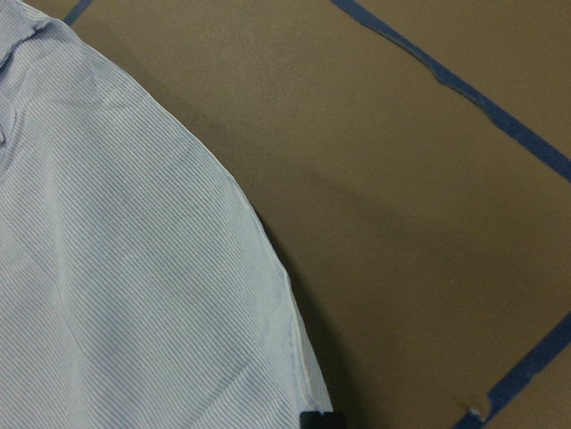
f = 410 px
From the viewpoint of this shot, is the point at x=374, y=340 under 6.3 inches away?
No.
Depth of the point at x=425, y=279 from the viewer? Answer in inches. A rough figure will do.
Roughly 9 inches.
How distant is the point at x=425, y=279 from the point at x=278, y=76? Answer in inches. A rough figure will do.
Roughly 6 inches.
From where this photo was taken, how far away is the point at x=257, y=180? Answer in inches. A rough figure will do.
Roughly 11 inches.
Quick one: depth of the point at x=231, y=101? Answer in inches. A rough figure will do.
Roughly 11 inches.
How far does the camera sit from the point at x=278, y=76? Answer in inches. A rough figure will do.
Roughly 11 inches.
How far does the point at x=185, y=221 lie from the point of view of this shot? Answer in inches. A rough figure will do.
Roughly 11 inches.
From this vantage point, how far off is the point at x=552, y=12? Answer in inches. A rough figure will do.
Roughly 10 inches.
